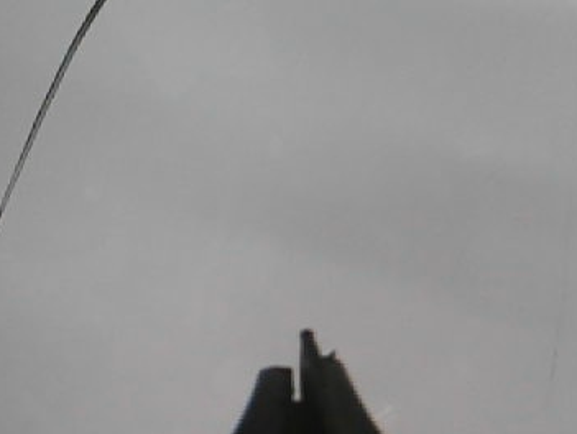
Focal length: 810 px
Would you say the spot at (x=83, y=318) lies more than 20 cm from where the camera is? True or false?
True
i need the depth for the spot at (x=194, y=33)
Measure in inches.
14.2 in
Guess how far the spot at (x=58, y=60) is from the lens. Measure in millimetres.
383 mm
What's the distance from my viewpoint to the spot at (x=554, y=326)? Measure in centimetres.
33.3 cm
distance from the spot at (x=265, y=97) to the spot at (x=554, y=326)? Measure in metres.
0.155 m
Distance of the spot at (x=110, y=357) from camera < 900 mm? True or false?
True
